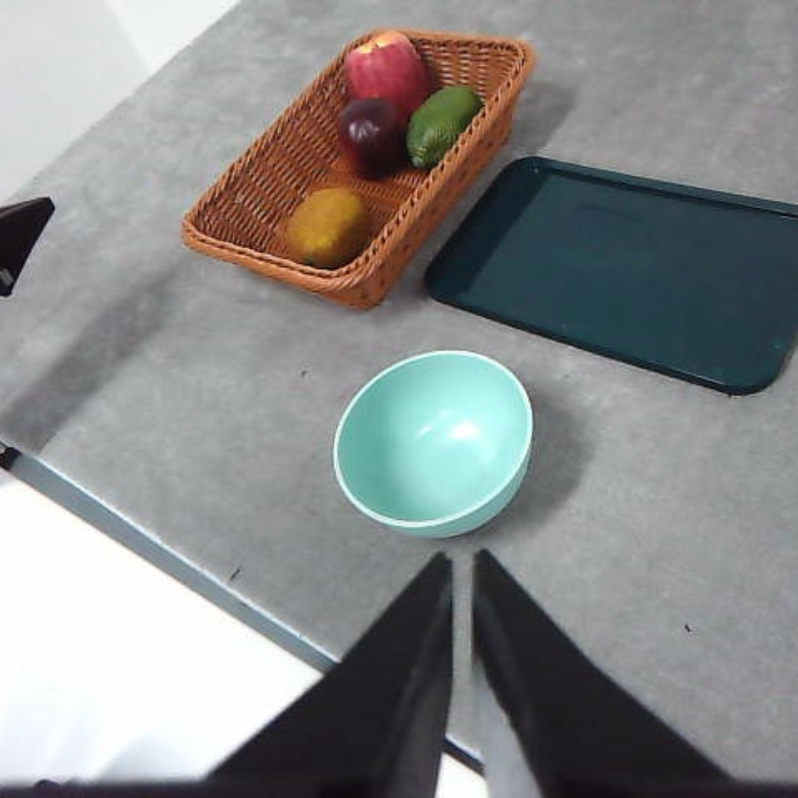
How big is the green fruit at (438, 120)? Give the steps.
True size: about 7.3 cm
Opposite edges: (411, 156), (466, 87)
Size in pixels = sqrt((466 - 411)^2 + (156 - 87)^2) = 88 px
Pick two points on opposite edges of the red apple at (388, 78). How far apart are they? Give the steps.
True size: about 6.4 cm
Opposite edges: (359, 97), (421, 59)
Size in pixels = sqrt((421 - 359)^2 + (97 - 59)^2) = 73 px
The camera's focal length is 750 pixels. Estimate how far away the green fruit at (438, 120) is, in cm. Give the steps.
Depth = focal length * true size / size in pixels = 750 * 7.3 / 88 = 62.2 cm
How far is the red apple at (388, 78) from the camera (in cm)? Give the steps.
Depth = focal length * true size / size in pixels = 750 * 6.4 / 73 = 65.8 cm
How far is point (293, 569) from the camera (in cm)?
46.8
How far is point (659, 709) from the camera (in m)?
0.373
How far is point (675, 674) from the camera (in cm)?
38.0
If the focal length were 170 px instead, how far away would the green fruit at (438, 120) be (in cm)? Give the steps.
Depth = focal length * true size / size in pixels = 170 * 7.3 / 88 = 14.1 cm
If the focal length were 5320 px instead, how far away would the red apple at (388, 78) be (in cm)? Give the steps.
Depth = focal length * true size / size in pixels = 5320 * 6.4 / 73 = 466.4 cm
